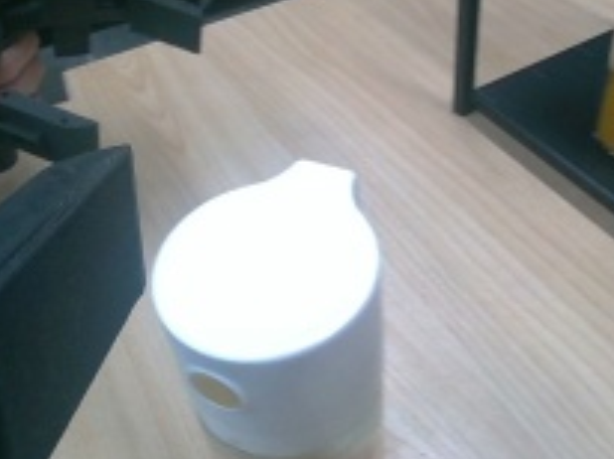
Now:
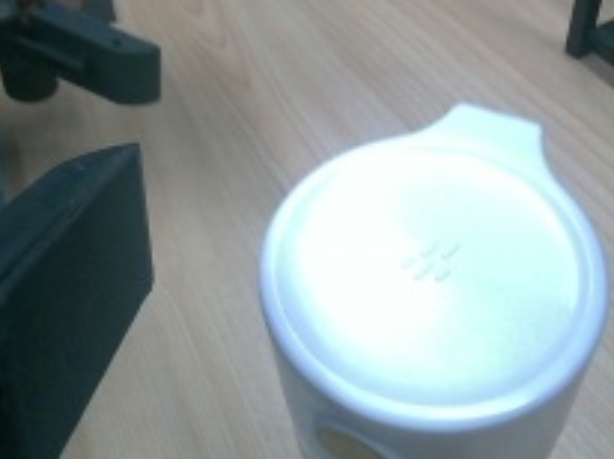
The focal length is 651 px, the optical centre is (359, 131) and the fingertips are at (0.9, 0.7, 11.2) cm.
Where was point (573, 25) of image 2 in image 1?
[457, 89]
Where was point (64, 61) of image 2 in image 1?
[23, 136]
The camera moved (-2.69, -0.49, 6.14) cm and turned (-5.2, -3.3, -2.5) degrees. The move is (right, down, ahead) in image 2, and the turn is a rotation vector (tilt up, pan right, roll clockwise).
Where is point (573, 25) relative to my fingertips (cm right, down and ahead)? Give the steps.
Match in image 1: (457, 89)
Lens distortion: small
With the camera's turn undone = (457, 89) rotated by (5.2, 3.3, 2.5) degrees = (500, 34)
Shift in x = 500 − 573 = -73 px
Pixels from centre = 500 − 359 = 141 px
Depth = (focal length × move right − pixels from centre × move ahead) / shift = (651 × (-2.69) − 141 × 6.14) / (-73) = (-1751.19 − 865.74) / (-73) = -2616.93 / (-73) = 35.8 cm
Right of the camera = (x − centre x) × depth / focal length = (573 − 359) × 35.8 / 651 = 11.8 cm
Down from the camera = (y − centre y) × depth / focal length = (25 − 131) × 35.8 / 651 = -5.8 cm
From the fingertips = (right, down, depth) − fingertips = (11.8, -5.8, 35.8) − (0.9, 0.7, 11.2) = (10.9, -6.5, 24.6) cm
Between the fingers? no
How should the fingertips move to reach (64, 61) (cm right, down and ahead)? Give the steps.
Match in image 1: (23, 136)
Lens distortion: small
With the camera's turn undone = (23, 136) rotated by (5.2, 3.3, 2.5) degrees = (69, 64)
Shift in x = 69 − 64 = 5 px, too small to triangulate
Depth by eye ≈ 19.5 cm
Right of the camera = (x − centre x) × depth / focal length = (64 − 359) × 19.5 / 651 = -8.8 cm
Down from the camera = (y − centre y) × depth / focal length = (61 − 131) × 19.5 / 651 = -2.1 cm
From the fingertips = (right, down, depth) − fingertips = (-8.8, -2.1, 19.5) − (0.9, 0.7, 11.2) = (-9.7, -2.8, 8.3) cm
Between the fingers? no
